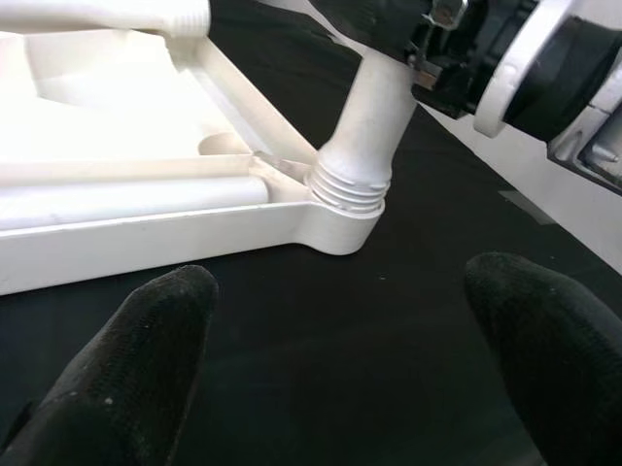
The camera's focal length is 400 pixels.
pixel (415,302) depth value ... 24.8cm.
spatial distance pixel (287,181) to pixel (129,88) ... 17.4cm.
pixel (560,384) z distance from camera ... 6.7cm.
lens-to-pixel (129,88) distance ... 31.8cm.
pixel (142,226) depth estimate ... 19.1cm.
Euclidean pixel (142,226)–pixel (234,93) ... 21.8cm.
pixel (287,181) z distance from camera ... 24.2cm.
